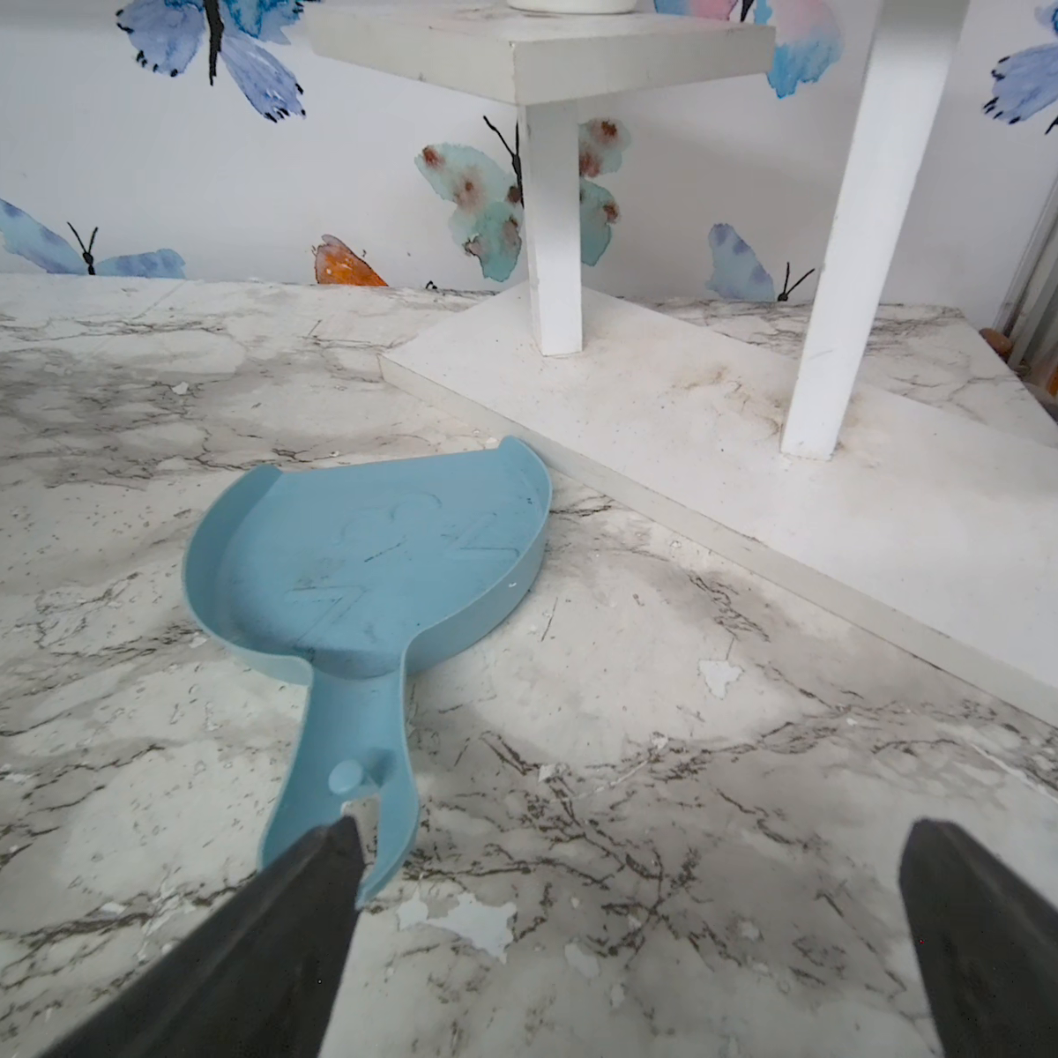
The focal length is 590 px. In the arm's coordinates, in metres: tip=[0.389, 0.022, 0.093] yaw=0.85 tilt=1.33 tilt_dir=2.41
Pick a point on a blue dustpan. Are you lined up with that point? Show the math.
Blue dustpan: at (350, 570)
Where the gripper would land if lowered straight down: (607, 1012)
Gap right in the picture ~ -0.110 m
Gap up in the picture ~ 0.135 m
Picture right, in the arm's axes = (cos(yaw), sin(yaw)) = (cos(0.85), sin(0.85)) = (0.660, 0.751)
Picture up, in the arm's axes = (-sin(yaw), cos(yaw)) = (-0.751, 0.660)
Move = gap right * picture right + gap up * picture up = -0.110 * (0.660, 0.751) + 0.135 * (-0.751, 0.660) = (-0.174, 0.006) m
Goal = tip + move = (0.389, 0.022) + (-0.174, 0.006) = (0.215, 0.028) m
Distance to move = sqrt((-0.174)**2 + 0.006**2) = 0.174 m
Lined up (within 0.02 m)? 0.174 >= 0.02, so no
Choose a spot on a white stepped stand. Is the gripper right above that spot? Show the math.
White stepped stand: at (956, 534)
Where the gripper would land if lowered straight down: (607, 1012)
Gap right in the picture ~ 0.149 m
Gap up in the picture ~ 0.155 m
Picture right, in the arm's axes = (cos(yaw), sin(yaw)) = (cos(0.85), sin(0.85)) = (0.660, 0.751)
Picture up, in the arm's axes = (-sin(yaw), cos(yaw)) = (-0.751, 0.660)
Move = gap right * picture right + gap up * picture up = 0.149 * (0.660, 0.751) + 0.155 * (-0.751, 0.660) = (-0.018, 0.214) m
Goal = tip + move = (0.389, 0.022) + (-0.018, 0.214) = (0.371, 0.236) m
Distance to move = sqrt((-0.018)**2 + 0.214**2) = 0.215 m
Lined up (within 0.02 m)? 0.215 >= 0.02, so no
